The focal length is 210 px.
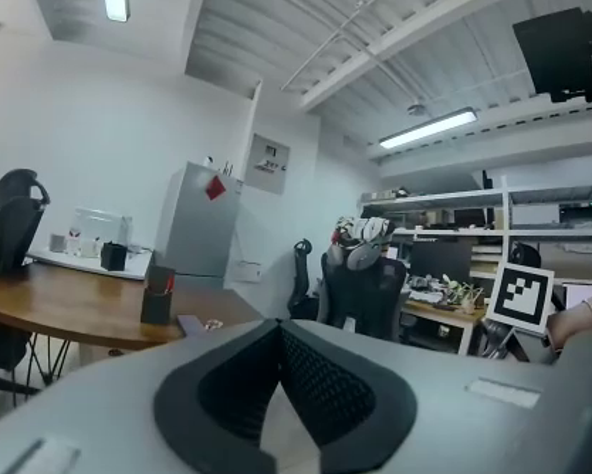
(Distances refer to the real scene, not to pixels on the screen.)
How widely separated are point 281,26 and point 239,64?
73.5 centimetres

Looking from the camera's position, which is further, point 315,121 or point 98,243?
point 315,121

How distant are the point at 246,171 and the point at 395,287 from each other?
1.73 meters

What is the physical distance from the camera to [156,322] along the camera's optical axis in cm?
53.3

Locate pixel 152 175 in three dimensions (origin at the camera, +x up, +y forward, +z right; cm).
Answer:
(56.4, 170.2, -134.0)

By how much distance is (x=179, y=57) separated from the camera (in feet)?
5.35

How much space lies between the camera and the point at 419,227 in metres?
2.51

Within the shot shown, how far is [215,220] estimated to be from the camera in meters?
1.60

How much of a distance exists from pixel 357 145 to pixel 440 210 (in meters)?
1.67

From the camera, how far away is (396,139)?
239.1cm

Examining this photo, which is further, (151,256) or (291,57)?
(291,57)

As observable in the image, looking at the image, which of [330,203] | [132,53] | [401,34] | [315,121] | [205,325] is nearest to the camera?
[205,325]

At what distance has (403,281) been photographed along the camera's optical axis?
1.09 metres

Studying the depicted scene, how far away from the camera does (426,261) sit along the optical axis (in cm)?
204.5

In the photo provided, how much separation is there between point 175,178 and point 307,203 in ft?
4.95

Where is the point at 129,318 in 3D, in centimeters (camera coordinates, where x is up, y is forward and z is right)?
(-24.7, 50.1, -47.1)

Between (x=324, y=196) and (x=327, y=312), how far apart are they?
1855 mm

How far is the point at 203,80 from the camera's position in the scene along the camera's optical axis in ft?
6.40

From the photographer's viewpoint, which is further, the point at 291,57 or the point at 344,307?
the point at 291,57

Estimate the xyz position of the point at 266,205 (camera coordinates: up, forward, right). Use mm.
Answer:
(342, 2254, -318)

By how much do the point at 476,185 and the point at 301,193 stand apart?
3178 mm

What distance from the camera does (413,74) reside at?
174.5 centimetres

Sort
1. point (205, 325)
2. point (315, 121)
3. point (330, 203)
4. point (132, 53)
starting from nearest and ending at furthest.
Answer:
point (205, 325), point (132, 53), point (315, 121), point (330, 203)
